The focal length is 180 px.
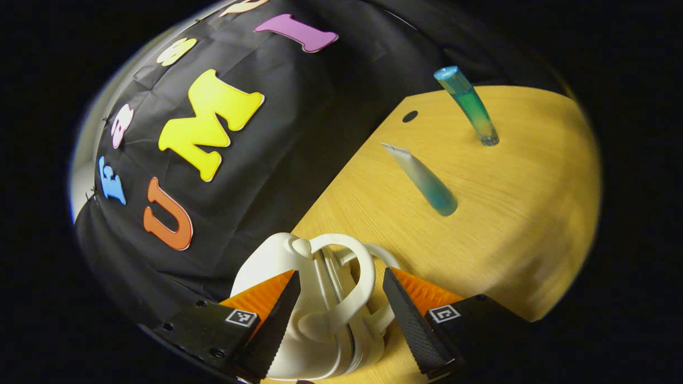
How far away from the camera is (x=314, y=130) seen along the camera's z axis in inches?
19.07

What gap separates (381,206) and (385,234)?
0.069 m

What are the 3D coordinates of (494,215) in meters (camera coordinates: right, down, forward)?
(0.182, 0.030, 0.150)

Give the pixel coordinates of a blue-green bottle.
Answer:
(467, 106)

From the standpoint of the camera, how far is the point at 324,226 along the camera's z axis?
437mm

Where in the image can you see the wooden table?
[516, 217]

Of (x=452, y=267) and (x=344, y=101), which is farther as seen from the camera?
(x=344, y=101)

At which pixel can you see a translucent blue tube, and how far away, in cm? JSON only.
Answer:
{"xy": [424, 181], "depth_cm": 16.6}

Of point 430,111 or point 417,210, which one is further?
point 430,111

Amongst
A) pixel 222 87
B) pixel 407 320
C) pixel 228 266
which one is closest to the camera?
pixel 407 320

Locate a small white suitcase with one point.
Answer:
(298, 334)

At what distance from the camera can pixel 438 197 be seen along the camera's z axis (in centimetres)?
18.0

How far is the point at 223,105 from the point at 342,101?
14.30 inches

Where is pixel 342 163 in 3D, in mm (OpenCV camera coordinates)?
(4, -104, 551)

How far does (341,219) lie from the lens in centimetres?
39.9

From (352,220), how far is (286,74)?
1.631ft

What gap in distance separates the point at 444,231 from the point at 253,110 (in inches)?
21.55

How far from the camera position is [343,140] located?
52.2 cm

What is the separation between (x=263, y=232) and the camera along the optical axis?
559 mm

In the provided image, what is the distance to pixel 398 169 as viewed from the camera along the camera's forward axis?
0.349m

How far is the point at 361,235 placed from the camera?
315 mm
